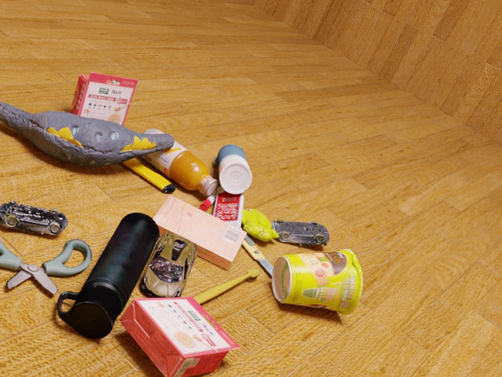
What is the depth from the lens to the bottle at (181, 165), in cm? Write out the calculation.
Opposite edges: (155, 152), (211, 195)
Actual size across the line of sight ≈ 14.4 cm
Size in the image = √((211 - 155)² + (195 - 152)²) = 71 px
Focal length ≈ 630 px
Distance from the camera = focal length · actual size / size in the image = 630 · 14.4 / 71 = 127.8 cm
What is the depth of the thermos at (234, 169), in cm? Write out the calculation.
Opposite edges: (224, 145), (242, 193)
Actual size across the line of sight ≈ 10.7 cm
Size in the image = √((242 - 224)² + (193 - 145)²) = 51 px
Distance from the camera = focal length · actual size / size in the image = 630 · 10.7 / 51 = 132.2 cm
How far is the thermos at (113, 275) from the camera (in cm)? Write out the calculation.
Opposite edges: (156, 224), (72, 328)
Actual size across the line of sight ≈ 19.4 cm
Size in the image = √((156 - 72)² + (328 - 224)²) = 134 px
Distance from the camera = focal length · actual size / size in the image = 630 · 19.4 / 134 = 91.2 cm
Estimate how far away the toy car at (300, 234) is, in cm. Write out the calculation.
Opposite edges: (274, 230), (328, 232)
Actual size across the line of sight ≈ 10.8 cm
Size in the image = √((328 - 274)² + (232 - 230)²) = 54 px
Distance from the camera = focal length · actual size / size in the image = 630 · 10.8 / 54 = 126.0 cm
